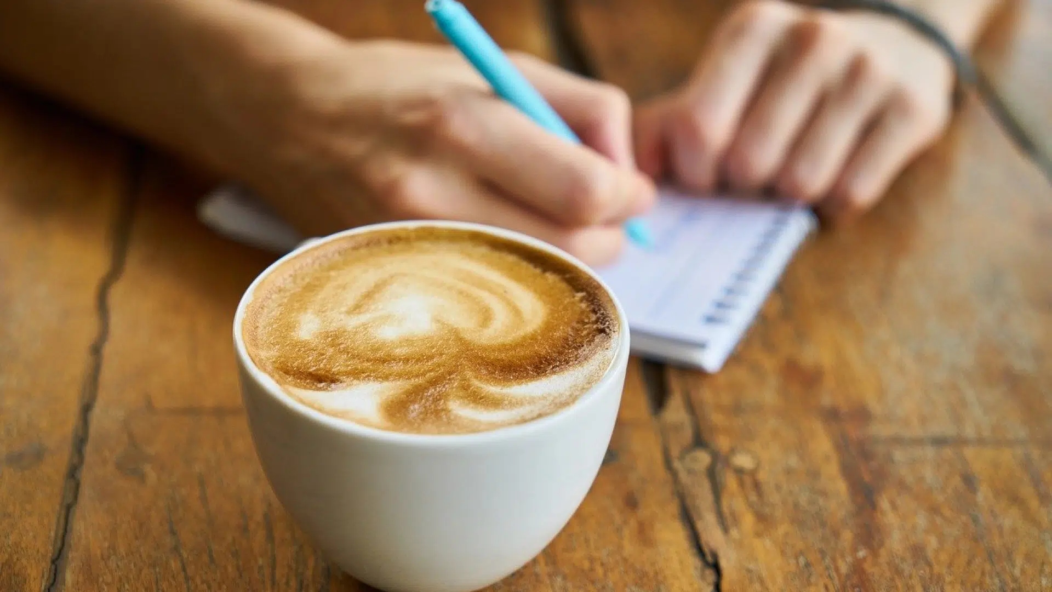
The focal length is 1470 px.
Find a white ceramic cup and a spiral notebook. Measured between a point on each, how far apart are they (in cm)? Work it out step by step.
White ceramic cup: at (429, 477), depth ≈ 32.7 cm
Spiral notebook: at (648, 282), depth ≈ 49.7 cm
Offset across the image ≈ 7.7 cm
Depth offset = 49.7 − 32.7 = 17.0 cm
Distance = √(offset across the image² + depth offset²) = √(7.7² + 17.0²) = 18.7 cm
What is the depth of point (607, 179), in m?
0.47
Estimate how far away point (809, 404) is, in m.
0.45
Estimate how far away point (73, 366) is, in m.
0.44
